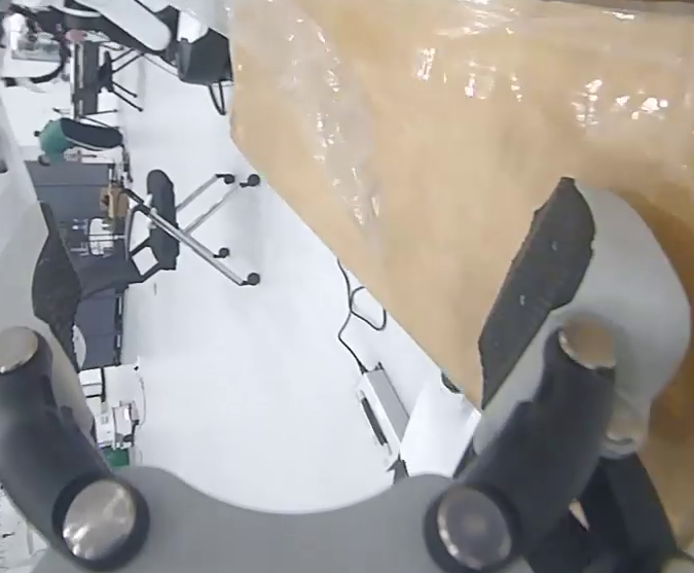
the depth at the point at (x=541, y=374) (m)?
0.079 m
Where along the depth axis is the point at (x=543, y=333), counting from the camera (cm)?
8.2 cm
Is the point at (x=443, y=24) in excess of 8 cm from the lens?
yep
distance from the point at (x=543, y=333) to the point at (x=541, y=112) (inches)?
2.3 in
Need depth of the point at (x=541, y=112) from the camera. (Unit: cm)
11.4 cm
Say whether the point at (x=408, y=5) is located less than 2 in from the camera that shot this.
nope
